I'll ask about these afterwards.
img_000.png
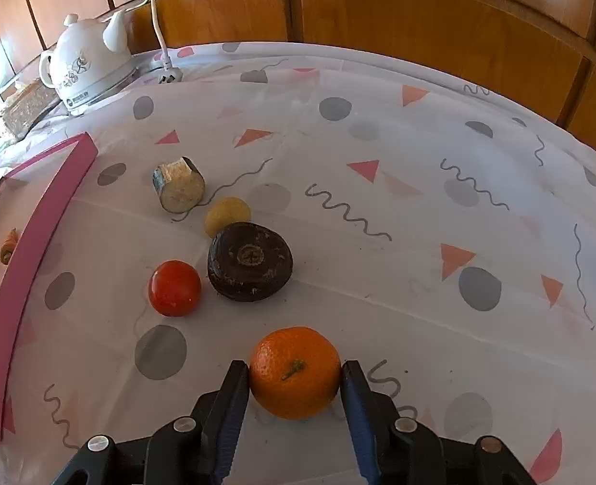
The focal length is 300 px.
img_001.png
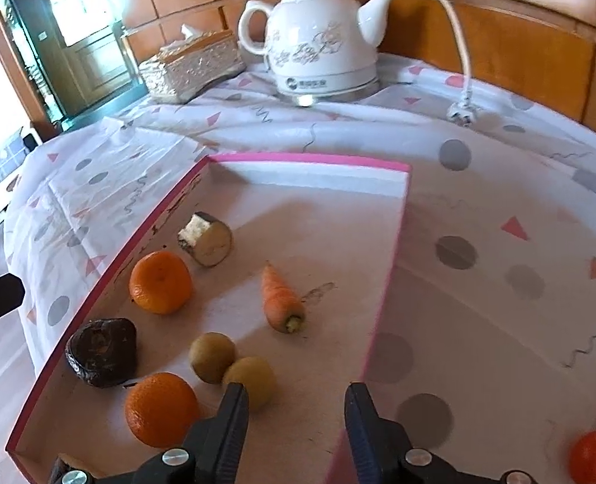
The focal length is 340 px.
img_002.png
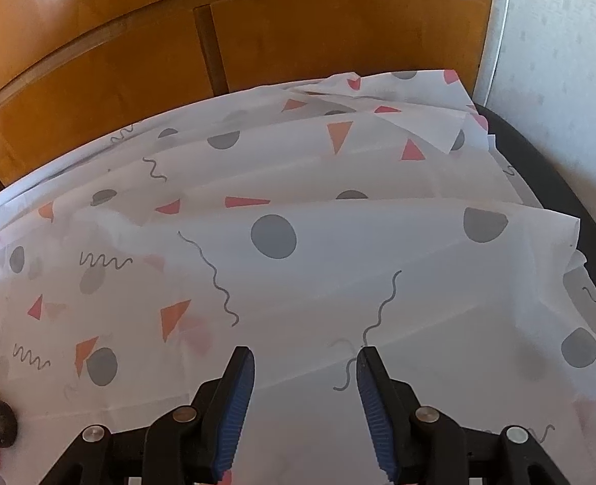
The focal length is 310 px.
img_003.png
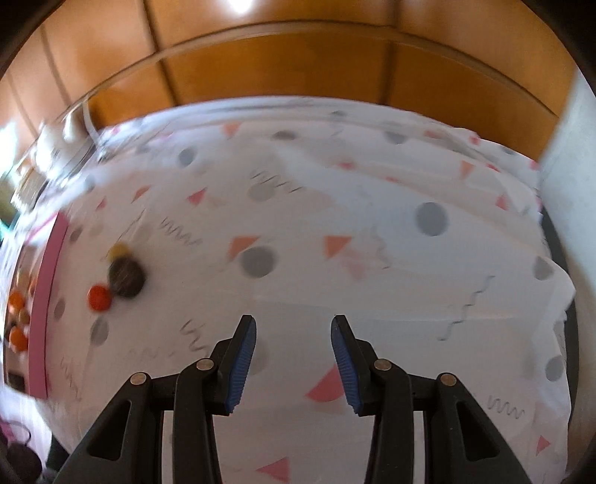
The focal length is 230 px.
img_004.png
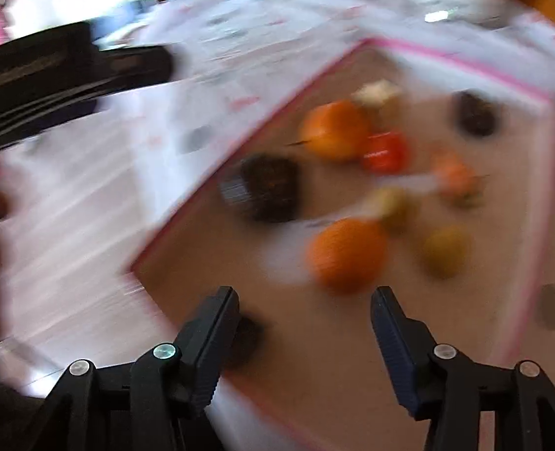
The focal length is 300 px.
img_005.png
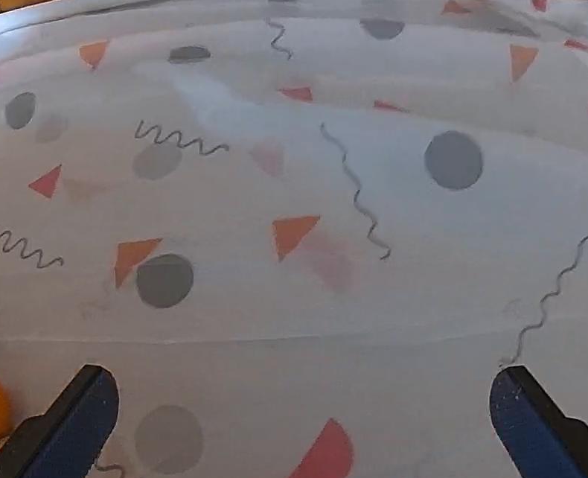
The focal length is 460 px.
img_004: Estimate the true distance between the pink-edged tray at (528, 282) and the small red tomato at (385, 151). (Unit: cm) 12.0
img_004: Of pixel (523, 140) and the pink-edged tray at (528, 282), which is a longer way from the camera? pixel (523, 140)
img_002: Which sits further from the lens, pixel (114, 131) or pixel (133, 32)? pixel (114, 131)
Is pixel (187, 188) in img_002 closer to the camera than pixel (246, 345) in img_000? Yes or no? No
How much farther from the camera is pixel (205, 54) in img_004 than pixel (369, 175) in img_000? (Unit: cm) 13.8
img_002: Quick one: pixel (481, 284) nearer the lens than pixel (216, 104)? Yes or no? Yes
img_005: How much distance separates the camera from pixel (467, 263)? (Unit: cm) 21.3
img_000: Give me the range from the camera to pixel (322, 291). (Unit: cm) 15.3
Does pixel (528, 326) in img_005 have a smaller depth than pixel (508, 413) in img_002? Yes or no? No
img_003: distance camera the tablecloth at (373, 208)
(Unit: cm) 20.0
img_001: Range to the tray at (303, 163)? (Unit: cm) 27.4
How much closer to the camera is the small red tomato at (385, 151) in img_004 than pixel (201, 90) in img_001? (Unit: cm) 39.8
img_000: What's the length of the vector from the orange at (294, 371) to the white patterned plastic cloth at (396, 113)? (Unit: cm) 23.7
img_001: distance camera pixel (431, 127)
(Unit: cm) 29.2
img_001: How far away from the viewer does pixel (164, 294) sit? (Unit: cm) 19.4
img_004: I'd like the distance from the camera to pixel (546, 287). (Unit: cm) 12.4
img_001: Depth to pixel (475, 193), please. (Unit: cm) 25.7
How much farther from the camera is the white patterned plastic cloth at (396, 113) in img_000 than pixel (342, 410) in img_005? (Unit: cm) 6.2
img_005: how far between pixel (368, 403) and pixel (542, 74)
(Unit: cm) 25.1
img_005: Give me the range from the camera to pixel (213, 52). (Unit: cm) 28.7
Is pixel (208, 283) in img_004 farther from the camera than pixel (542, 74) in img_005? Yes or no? No
